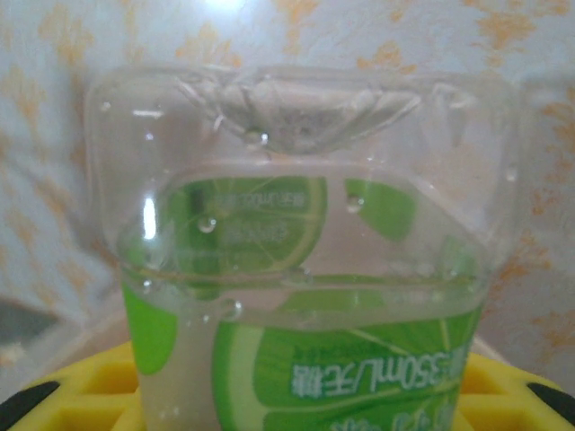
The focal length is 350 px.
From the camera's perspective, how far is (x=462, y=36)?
235 millimetres

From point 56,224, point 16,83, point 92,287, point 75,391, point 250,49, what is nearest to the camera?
point 75,391

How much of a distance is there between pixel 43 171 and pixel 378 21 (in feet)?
1.314

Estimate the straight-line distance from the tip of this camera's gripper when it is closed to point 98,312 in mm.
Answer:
524

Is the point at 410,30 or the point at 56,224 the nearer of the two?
the point at 410,30

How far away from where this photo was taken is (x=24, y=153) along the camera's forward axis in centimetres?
40.6

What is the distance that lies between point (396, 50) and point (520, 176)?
5.19 inches

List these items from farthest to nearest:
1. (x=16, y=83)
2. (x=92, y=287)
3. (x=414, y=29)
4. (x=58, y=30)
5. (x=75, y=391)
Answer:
(x=92, y=287) > (x=16, y=83) > (x=58, y=30) > (x=414, y=29) > (x=75, y=391)

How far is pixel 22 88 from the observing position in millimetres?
362

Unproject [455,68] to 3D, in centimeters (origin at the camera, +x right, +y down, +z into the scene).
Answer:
(11.5, -10.1, 24.5)

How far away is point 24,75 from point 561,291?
54.9 cm

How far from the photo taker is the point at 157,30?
29.2 centimetres

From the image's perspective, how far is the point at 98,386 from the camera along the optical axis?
64 mm

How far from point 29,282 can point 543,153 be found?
0.665 m

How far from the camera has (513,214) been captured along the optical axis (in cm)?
27.0

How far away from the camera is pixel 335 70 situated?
0.877 feet

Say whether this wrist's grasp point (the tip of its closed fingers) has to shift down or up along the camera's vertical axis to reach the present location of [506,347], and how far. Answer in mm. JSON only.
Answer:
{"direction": "down", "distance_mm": 101}

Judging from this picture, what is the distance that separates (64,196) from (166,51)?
0.238 metres

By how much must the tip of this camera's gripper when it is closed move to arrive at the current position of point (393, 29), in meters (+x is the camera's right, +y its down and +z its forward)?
(0.071, -0.164, 0.151)

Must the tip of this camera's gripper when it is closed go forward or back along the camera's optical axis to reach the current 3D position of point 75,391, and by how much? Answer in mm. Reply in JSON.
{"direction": "back", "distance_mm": 33}

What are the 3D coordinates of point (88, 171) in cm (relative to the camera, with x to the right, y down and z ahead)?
(-22.4, -4.5, 38.5)

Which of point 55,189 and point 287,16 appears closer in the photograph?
point 287,16

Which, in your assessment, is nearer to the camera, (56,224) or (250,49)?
(250,49)

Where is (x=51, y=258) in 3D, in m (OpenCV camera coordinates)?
(-0.335, 0.064, 0.486)

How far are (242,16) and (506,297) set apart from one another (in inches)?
13.13

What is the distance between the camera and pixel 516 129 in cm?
25.1

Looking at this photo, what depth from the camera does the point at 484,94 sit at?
0.246 metres
